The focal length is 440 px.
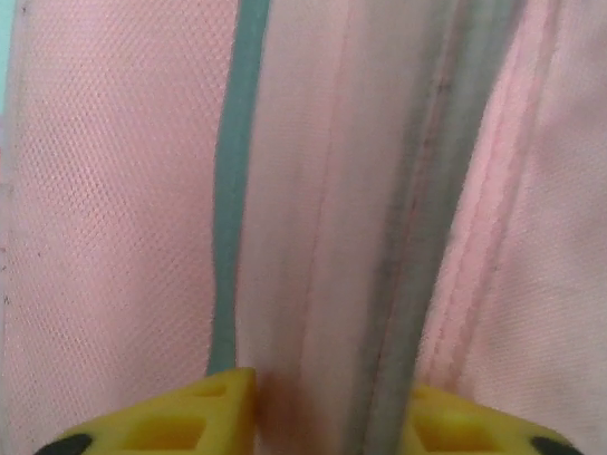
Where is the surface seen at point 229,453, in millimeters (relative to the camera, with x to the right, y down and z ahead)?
(-11, 34, 66)

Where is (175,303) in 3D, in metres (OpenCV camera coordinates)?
(-0.034, 0.020, 0.117)

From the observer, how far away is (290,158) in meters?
0.092

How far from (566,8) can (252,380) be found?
0.105 metres

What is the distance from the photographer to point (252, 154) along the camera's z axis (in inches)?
4.04

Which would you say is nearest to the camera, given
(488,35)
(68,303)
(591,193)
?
(488,35)

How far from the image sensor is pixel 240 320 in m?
0.105

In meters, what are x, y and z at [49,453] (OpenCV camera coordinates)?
(-0.035, 0.031, 0.060)

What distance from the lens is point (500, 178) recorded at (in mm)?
98

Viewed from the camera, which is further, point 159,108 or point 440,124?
point 159,108

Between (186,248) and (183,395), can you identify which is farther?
(186,248)

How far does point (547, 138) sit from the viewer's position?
4.03 inches

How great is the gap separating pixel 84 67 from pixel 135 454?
101 millimetres

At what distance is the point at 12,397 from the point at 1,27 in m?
0.113

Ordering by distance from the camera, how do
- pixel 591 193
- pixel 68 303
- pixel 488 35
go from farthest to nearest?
pixel 68 303, pixel 591 193, pixel 488 35

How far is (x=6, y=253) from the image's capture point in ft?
0.435

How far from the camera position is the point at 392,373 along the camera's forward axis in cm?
6.6

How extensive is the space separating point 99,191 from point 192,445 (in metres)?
0.077

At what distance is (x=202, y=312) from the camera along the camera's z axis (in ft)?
0.377

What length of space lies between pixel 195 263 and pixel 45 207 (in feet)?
0.166

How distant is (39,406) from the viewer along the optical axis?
134 millimetres

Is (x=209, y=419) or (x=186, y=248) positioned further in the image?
(x=186, y=248)

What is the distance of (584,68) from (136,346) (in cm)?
13.4
